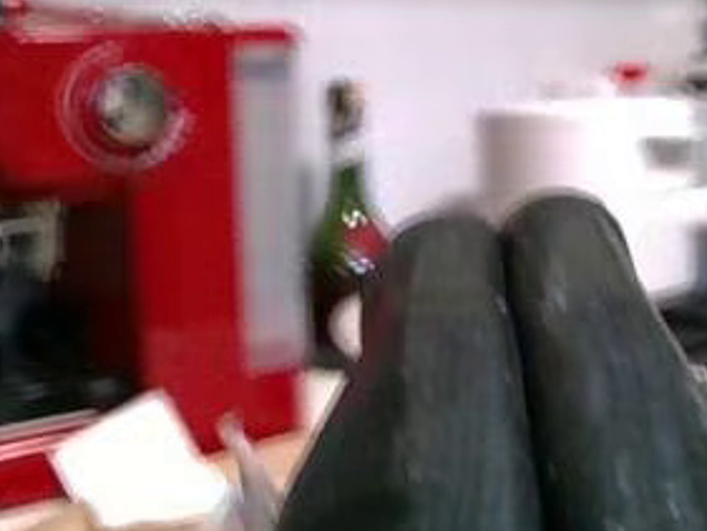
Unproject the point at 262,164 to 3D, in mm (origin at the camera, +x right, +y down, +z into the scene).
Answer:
(-56, -63, 640)

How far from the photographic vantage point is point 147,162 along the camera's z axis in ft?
1.94

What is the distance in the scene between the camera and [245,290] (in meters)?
0.64

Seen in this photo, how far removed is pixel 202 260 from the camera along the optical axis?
24.43 inches

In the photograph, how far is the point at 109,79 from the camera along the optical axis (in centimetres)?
56.9

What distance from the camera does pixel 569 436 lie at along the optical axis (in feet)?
0.22

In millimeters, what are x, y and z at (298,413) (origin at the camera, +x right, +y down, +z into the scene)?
(-35, 95, 677)

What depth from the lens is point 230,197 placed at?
62.4cm

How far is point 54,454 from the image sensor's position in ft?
1.90

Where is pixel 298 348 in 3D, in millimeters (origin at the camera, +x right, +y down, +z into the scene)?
(-35, 53, 678)

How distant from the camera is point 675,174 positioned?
80.3 cm

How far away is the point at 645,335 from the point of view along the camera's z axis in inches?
2.86
